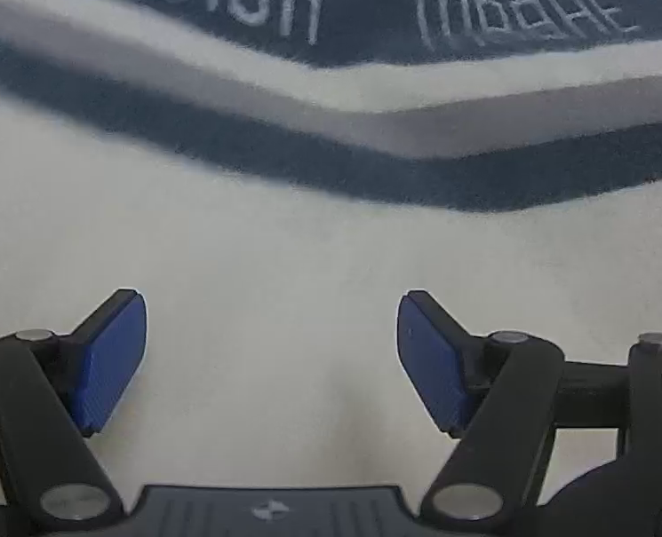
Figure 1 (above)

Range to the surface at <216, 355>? Approx. 20.8cm
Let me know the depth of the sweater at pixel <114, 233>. Approx. 21.0cm
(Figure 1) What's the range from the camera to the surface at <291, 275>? Approx. 24.3cm
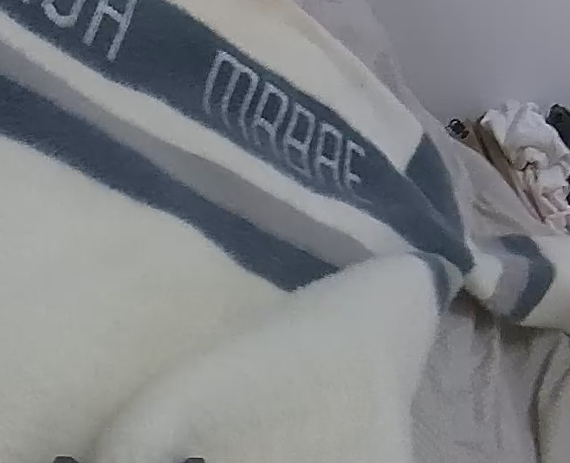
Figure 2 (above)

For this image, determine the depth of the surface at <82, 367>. Approx. 20.0cm
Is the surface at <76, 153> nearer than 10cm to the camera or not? No
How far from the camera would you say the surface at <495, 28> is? Approx. 120.1cm
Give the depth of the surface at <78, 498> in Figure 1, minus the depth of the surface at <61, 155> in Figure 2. -19.0cm
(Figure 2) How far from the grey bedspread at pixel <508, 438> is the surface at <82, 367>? Approx. 41.8cm
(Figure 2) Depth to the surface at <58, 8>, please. Approx. 31.8cm
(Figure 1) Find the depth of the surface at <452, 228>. Approx. 30.0cm
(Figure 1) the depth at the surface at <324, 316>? Approx. 23.8cm
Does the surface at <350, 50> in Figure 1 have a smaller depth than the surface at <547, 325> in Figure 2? Yes
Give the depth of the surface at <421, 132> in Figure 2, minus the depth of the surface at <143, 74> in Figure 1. 38.9cm
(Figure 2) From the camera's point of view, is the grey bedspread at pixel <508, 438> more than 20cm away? Yes
